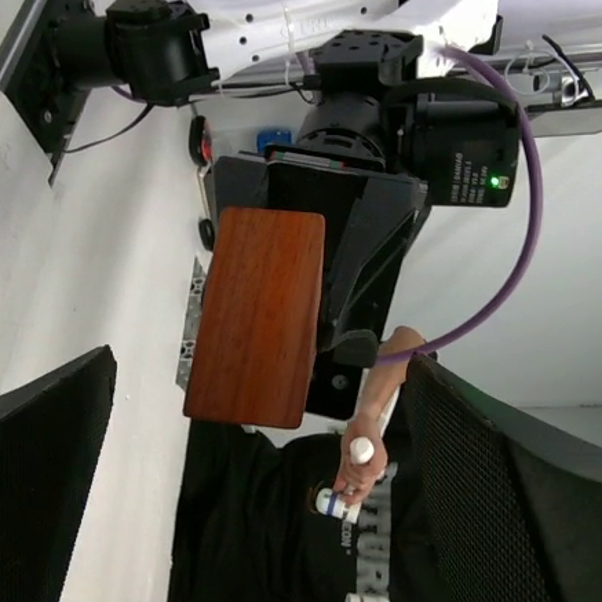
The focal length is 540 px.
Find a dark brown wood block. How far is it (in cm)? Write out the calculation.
Position in the image: (256, 338)
Edge pixels: (242, 423), (281, 211)
Size in the image = √((281 - 242)² + (423 - 211)²) = 216 px
Real size ≈ 5.4 cm
Distance = focal length × real size / size in the image = 540 × 5.4 / 216 = 13.5 cm
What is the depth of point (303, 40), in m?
0.494
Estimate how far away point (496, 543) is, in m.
0.084
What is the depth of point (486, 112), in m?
0.268
